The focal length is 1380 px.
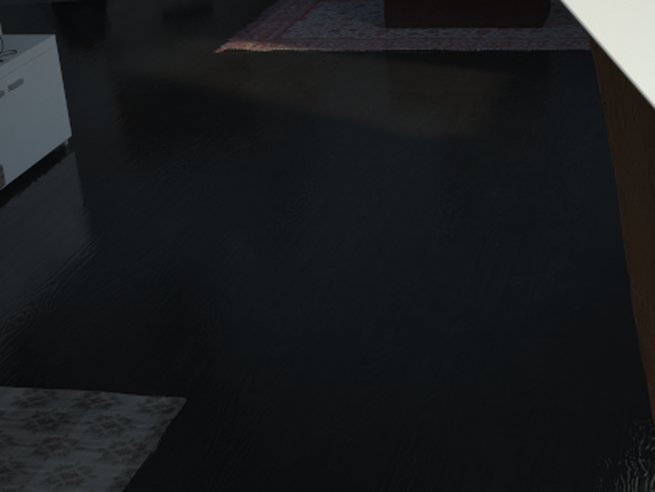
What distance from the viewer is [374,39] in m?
7.88

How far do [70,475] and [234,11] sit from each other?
549 centimetres

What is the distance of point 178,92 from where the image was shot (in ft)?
23.5

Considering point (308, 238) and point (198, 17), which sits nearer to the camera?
point (308, 238)

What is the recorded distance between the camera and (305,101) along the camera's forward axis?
684 centimetres

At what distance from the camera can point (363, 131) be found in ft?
20.8

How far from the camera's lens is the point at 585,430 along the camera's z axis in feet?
12.2

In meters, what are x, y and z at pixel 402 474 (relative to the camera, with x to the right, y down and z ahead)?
(0.20, 0.60, 3.60)

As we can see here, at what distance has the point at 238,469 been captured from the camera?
369 centimetres

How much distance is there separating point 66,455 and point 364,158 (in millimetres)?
2534

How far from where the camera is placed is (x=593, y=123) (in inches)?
244

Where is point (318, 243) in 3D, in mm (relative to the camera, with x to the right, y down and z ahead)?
(-33, -7, 5125)

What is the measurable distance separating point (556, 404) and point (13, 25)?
5.92 meters

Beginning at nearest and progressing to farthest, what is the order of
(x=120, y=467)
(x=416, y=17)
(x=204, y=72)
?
1. (x=120, y=467)
2. (x=204, y=72)
3. (x=416, y=17)

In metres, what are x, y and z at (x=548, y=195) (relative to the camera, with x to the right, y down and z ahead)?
(0.87, -0.20, 5.41)

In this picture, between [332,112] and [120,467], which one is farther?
[332,112]

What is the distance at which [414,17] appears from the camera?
8034 mm

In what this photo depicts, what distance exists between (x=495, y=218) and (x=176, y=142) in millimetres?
1804

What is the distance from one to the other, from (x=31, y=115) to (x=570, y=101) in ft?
8.09

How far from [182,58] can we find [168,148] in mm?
1608

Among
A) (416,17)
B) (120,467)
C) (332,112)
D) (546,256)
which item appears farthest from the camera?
(416,17)

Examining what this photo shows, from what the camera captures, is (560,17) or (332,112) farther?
(560,17)

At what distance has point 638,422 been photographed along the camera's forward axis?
12.3 feet
